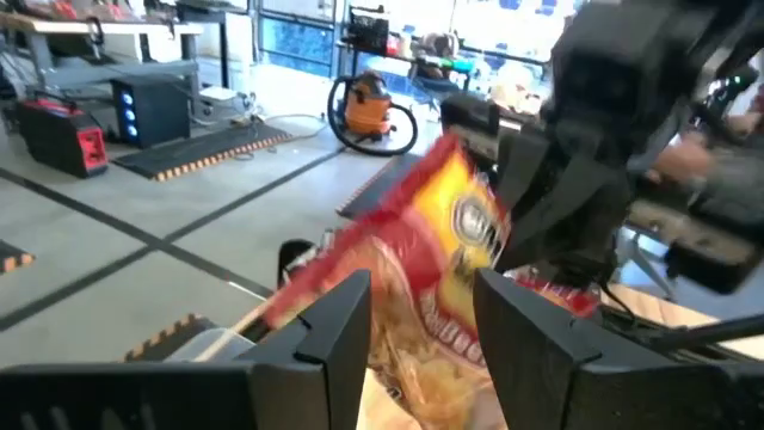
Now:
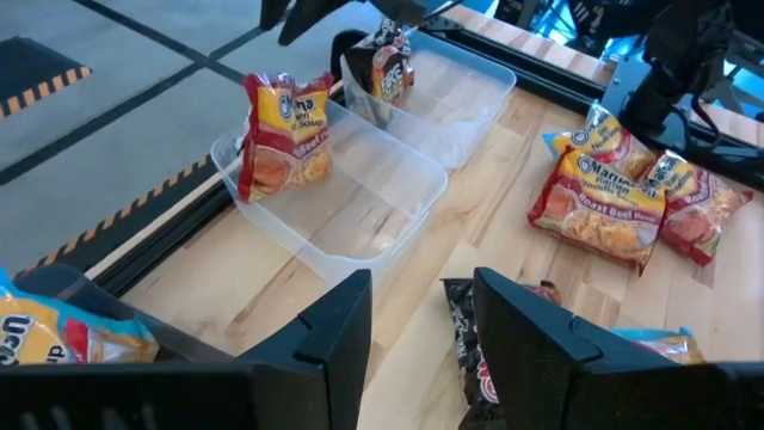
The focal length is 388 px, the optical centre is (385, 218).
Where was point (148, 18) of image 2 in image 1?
[108, 205]
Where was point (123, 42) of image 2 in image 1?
[76, 228]
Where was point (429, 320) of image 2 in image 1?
out of view
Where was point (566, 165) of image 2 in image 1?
hidden
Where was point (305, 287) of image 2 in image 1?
out of view
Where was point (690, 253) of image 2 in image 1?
out of view
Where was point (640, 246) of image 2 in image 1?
out of view
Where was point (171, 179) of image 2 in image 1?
hidden
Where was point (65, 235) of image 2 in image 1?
out of view
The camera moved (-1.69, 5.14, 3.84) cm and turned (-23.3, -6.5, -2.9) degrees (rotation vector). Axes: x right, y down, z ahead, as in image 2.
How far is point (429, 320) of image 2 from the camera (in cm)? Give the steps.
Match in image 1: out of view, so can't triangulate
Estimated depth ≈ 36.9 cm
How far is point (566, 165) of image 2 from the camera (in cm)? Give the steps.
Match in image 1: hidden, so can't triangulate
Estimated depth ≈ 45.9 cm
